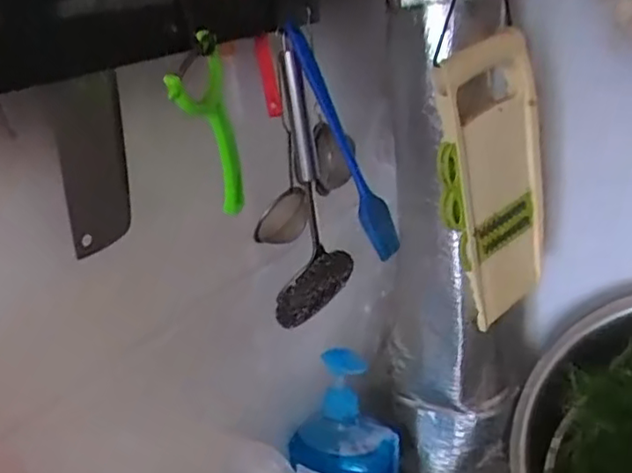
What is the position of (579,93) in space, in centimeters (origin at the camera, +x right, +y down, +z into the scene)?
(23.9, -13.0, 58.2)

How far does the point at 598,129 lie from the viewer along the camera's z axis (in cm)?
64.3

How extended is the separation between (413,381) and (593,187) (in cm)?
29.7

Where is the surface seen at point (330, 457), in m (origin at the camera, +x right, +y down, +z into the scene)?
(0.014, 0.220, 0.638)

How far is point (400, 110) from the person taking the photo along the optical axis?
0.640 meters

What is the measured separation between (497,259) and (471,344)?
102 millimetres

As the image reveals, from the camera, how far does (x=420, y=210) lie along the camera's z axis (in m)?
0.634

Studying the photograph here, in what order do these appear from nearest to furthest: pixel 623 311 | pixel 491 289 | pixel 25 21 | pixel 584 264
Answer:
pixel 25 21 → pixel 491 289 → pixel 623 311 → pixel 584 264

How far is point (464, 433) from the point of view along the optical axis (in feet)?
2.295

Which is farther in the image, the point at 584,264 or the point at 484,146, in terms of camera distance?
the point at 584,264

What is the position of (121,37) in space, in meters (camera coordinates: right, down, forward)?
(-0.114, -0.117, 0.378)

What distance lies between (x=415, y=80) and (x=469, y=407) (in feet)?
1.151

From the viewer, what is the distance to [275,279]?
649 millimetres

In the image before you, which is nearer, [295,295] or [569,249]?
[295,295]

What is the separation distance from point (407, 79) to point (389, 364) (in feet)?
1.165

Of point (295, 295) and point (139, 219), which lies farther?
point (139, 219)

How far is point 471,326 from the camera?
2.126ft

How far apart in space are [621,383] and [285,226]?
383 mm

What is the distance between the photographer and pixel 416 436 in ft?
2.400

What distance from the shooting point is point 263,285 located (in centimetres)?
65.6

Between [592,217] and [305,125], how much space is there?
0.408 meters

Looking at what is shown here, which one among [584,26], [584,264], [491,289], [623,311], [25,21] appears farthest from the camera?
[584,264]

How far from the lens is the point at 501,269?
0.624 m
